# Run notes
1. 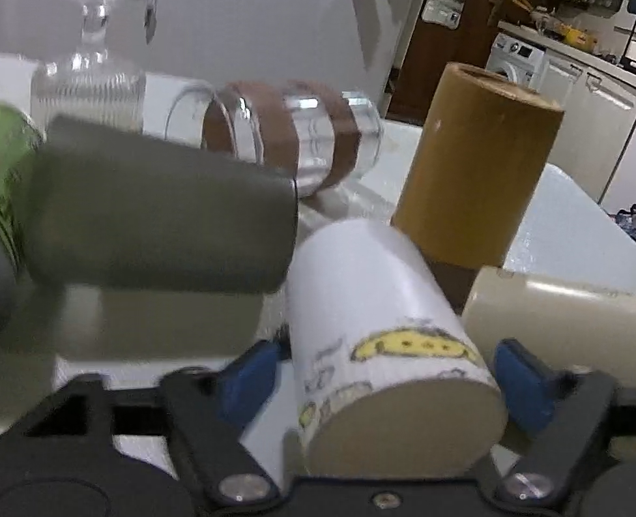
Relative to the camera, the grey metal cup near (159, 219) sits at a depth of 6.9 inches.
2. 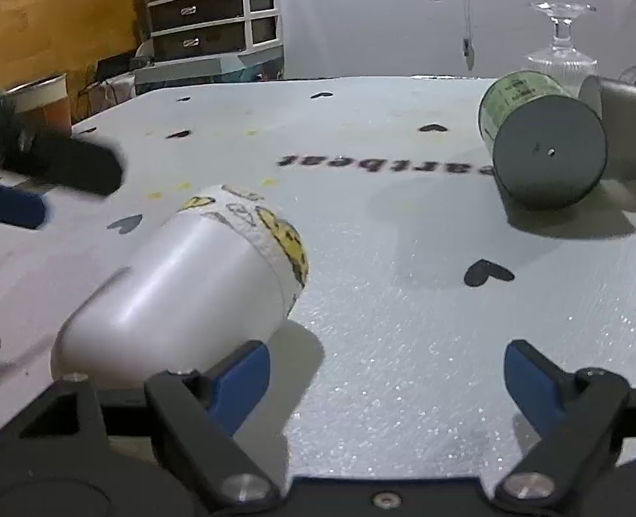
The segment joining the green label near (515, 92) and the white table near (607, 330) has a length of 6.1 inches.
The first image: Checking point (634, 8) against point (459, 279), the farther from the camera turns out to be point (634, 8).
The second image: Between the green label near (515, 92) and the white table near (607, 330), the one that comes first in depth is the white table.
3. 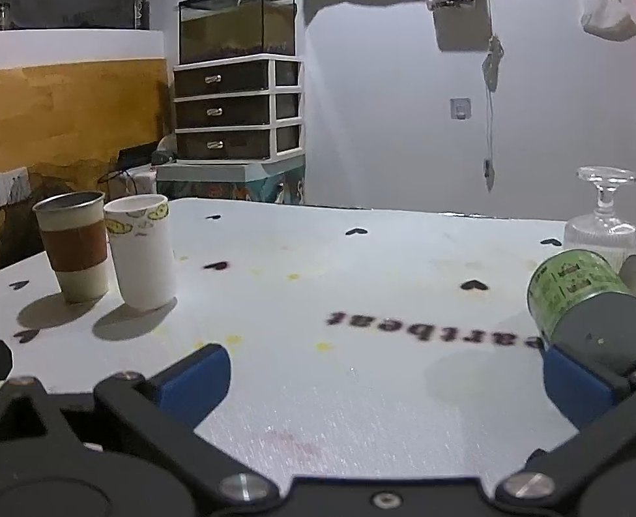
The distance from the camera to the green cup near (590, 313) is 9.8 inches.
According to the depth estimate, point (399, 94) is 47.7 inches from the camera.
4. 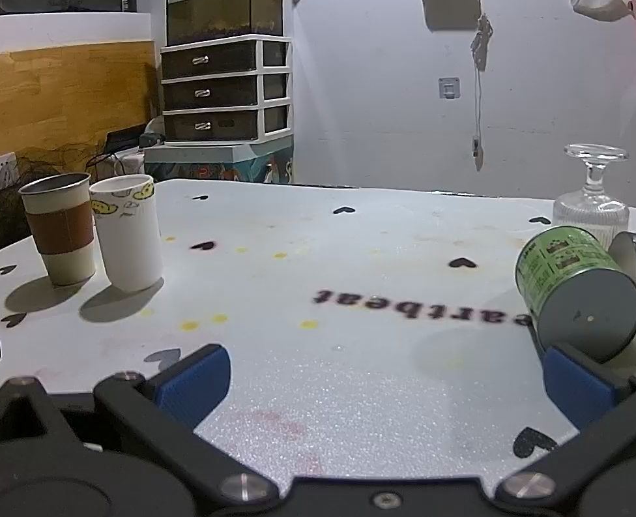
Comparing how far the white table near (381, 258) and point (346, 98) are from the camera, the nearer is the white table near (381, 258).
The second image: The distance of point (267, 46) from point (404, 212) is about 43.0 inches.
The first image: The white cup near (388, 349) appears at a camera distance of 4.9 inches.
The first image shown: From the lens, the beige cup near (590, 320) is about 6.1 inches away.
